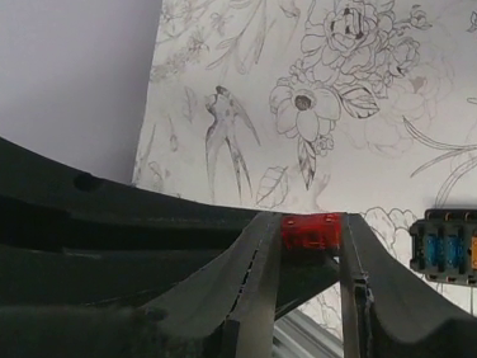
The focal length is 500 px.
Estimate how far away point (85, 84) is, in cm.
68.8
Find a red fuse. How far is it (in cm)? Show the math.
Location: (303, 231)
Endpoints: (311, 215), (311, 248)
Apparent size = 248 − 215 = 33 px
Physical size ≈ 1.0 cm
Depth = focal length × physical size / apparent size = 500 × 1.0 / 33 = 15.2 cm
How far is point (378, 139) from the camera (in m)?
0.41
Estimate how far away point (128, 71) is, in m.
0.71
